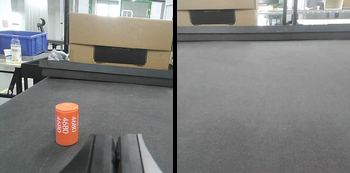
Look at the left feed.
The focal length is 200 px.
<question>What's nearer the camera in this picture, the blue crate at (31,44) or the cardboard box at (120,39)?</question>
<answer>The cardboard box.</answer>
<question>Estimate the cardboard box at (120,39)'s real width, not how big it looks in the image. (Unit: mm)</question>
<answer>210 millimetres.</answer>
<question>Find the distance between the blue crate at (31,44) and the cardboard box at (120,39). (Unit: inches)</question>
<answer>34.6 inches.</answer>
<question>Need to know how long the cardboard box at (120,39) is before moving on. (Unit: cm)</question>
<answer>45.4 centimetres.</answer>
